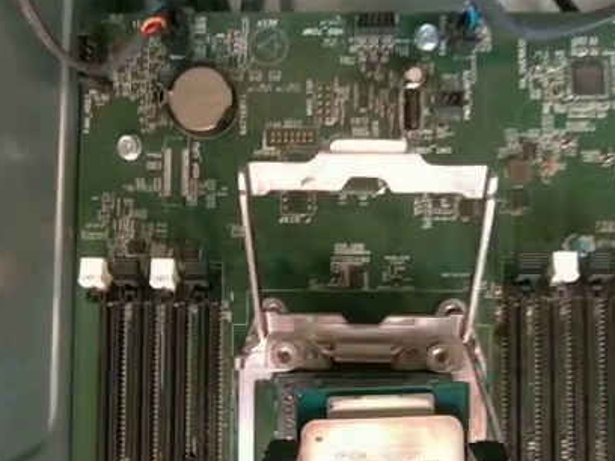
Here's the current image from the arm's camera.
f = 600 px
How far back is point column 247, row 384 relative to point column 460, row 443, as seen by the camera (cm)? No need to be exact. 3
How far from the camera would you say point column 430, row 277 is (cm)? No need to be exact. 18
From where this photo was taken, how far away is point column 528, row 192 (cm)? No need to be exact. 18
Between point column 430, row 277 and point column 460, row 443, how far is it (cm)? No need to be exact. 5
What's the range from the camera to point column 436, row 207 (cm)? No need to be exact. 19
